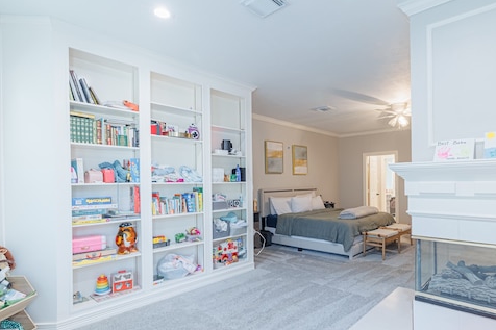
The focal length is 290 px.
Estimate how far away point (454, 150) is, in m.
1.979
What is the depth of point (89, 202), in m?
2.709
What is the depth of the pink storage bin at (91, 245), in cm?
269.6
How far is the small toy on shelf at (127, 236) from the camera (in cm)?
293.4
